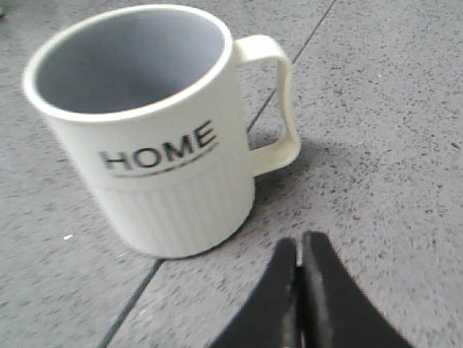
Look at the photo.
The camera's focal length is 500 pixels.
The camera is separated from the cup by 23.4 cm.
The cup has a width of 9.9 cm.
